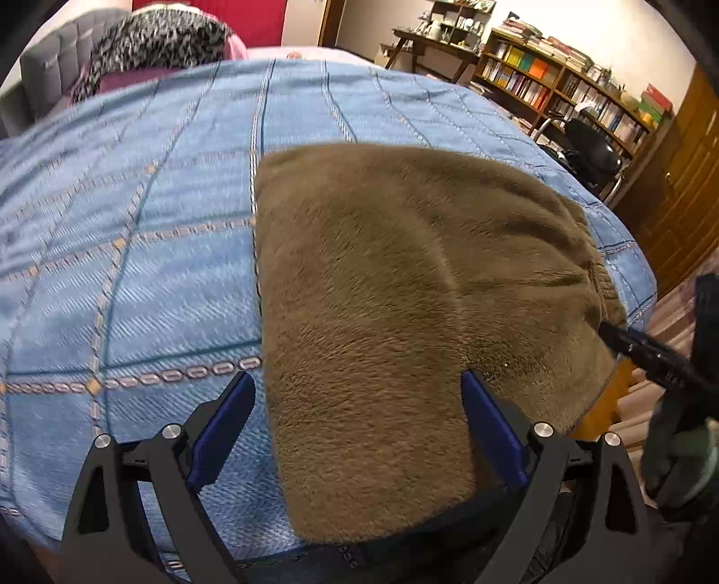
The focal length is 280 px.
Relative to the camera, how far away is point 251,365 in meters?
0.142

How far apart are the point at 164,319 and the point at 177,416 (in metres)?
0.065

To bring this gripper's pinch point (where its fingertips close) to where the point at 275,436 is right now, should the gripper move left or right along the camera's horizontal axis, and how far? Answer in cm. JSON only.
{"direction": "left", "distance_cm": 3.0}

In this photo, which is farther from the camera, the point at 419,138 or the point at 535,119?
the point at 535,119

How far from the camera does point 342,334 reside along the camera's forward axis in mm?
100

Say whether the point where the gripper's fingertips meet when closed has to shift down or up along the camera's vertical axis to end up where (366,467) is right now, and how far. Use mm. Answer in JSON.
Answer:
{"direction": "down", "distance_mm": 21}

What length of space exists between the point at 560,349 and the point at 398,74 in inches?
31.09

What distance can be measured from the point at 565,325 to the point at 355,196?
0.138m

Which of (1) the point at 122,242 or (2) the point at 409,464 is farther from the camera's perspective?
(1) the point at 122,242

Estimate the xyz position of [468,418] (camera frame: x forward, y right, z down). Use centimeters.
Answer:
(9.0, 4.2, 4.6)

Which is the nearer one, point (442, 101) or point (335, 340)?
point (335, 340)

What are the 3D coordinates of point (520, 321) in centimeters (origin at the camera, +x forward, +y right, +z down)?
(11.9, 8.1, 1.2)

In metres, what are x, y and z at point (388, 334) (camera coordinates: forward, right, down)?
(0.101, 0.012, 0.014)

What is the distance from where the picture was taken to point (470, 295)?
12.1cm

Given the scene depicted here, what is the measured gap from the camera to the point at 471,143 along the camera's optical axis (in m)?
0.433

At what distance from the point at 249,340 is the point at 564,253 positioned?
0.742ft

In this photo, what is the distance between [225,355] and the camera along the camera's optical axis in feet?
0.465

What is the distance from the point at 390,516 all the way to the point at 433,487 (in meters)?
0.018

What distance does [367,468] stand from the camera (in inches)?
3.07

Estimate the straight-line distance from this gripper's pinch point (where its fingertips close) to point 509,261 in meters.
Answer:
0.103

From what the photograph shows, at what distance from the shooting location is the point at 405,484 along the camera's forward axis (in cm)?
7.6

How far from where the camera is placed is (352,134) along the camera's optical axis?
348 millimetres

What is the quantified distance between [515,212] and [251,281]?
0.182 m

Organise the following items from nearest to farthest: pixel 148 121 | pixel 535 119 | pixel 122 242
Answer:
pixel 122 242 → pixel 148 121 → pixel 535 119

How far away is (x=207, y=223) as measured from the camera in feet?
0.673

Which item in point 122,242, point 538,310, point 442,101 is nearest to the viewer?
point 538,310

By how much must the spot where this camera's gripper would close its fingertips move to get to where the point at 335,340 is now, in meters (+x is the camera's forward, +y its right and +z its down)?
(-0.032, -0.007, -0.019)
